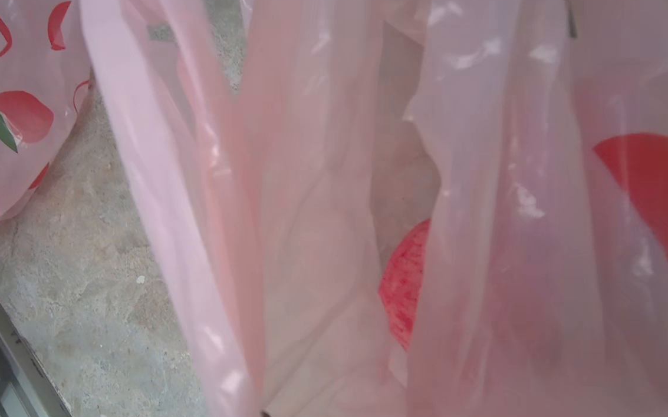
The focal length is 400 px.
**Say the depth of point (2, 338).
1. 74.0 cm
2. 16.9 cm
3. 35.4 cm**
3

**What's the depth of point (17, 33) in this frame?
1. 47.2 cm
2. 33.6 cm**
2

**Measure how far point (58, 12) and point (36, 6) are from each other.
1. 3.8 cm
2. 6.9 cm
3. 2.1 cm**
3

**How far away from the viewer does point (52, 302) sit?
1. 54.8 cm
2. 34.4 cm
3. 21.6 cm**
2

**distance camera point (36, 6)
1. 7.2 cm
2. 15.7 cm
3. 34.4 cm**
3

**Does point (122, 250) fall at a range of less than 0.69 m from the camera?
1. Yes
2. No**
1

